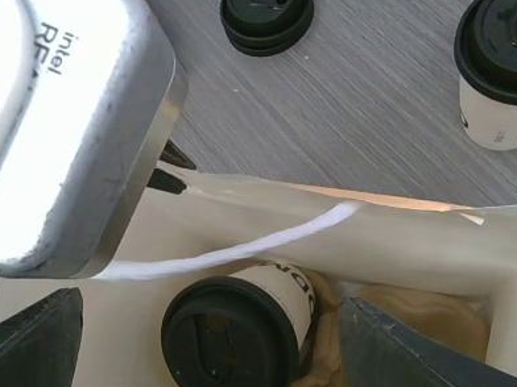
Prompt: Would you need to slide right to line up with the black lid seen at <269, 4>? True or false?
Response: true

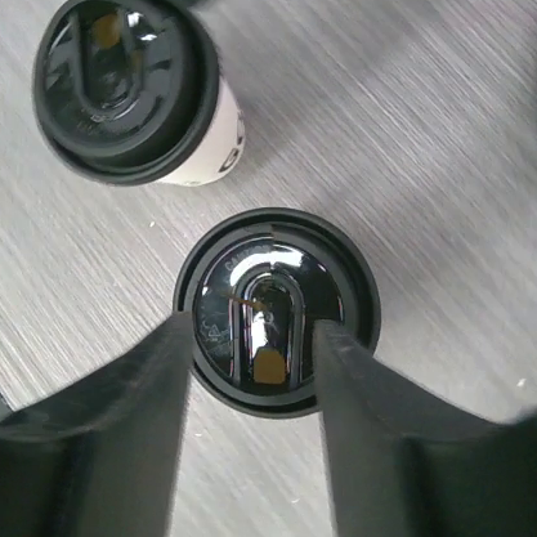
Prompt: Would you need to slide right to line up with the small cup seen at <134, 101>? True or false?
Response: false

